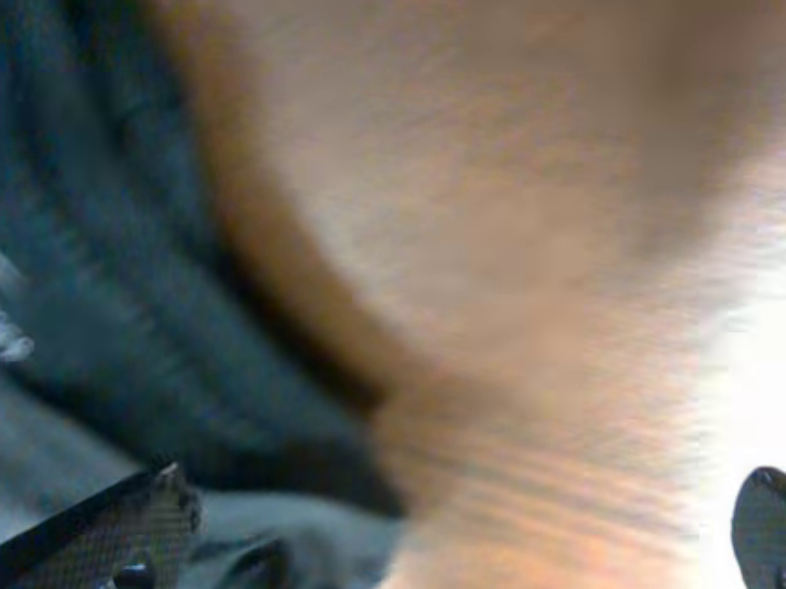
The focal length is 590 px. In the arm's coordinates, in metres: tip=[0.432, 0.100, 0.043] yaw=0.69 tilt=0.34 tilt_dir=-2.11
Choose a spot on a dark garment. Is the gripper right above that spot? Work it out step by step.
Dark garment: at (84, 355)
Spot straight below the gripper: (533, 323)
Offset right in the image: about -0.125 m
Offset up in the image: about -0.025 m
Image right, in the arm's axes = (cos(yaw), sin(yaw)) = (cos(0.69), sin(0.69)) = (0.771, 0.637)
Image up, in the arm's axes = (-sin(yaw), cos(yaw)) = (-0.637, 0.771)
Move = offset right * image right + offset up * image up = -0.125 * (0.771, 0.637) + (-0.025) * (-0.637, 0.771) = (-0.080, -0.099) m
Target = tip + move = (0.432, 0.100) + (-0.080, -0.099) = (0.352, 0.001) m
Distance to move = sqrt((-0.080)^2 + (-0.099)^2) = 0.127 m
Lined up (within 0.02 m)? 0.127 >= 0.02, so no
